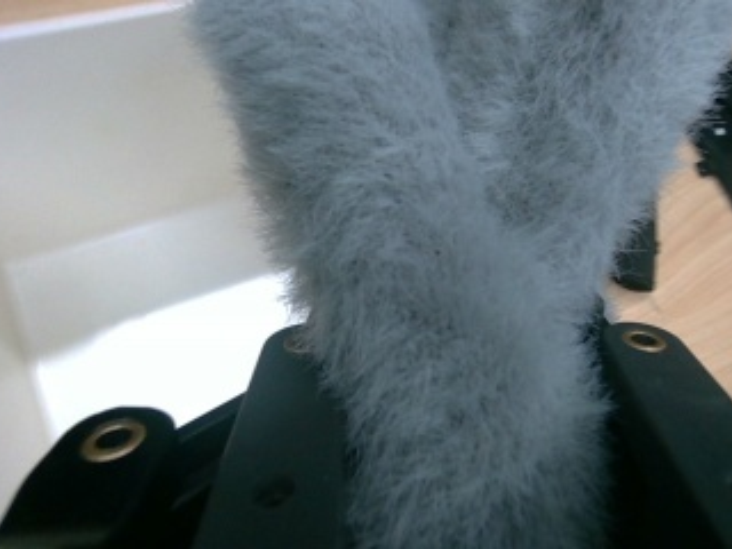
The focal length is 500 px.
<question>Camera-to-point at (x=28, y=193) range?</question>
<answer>244 mm.</answer>
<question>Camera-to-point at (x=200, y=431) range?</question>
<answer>72 mm.</answer>
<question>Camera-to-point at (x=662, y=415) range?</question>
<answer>59 mm.</answer>
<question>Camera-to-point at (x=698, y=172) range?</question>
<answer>387 mm.</answer>
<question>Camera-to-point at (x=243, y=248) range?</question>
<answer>302 mm.</answer>
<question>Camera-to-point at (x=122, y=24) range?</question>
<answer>185 mm.</answer>
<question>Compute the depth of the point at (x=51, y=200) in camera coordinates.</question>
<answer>253 mm.</answer>
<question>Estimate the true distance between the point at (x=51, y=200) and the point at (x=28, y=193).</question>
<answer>11 mm.</answer>
